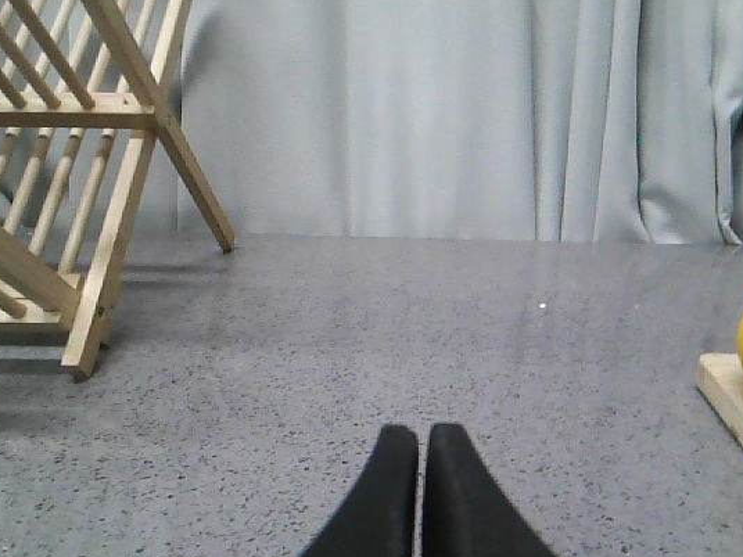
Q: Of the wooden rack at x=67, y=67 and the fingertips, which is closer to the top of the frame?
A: the wooden rack at x=67, y=67
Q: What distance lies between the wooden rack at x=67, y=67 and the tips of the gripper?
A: 41.0cm
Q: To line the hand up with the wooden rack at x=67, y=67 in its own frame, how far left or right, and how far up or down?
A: left: 21.3cm, up: 4.5cm
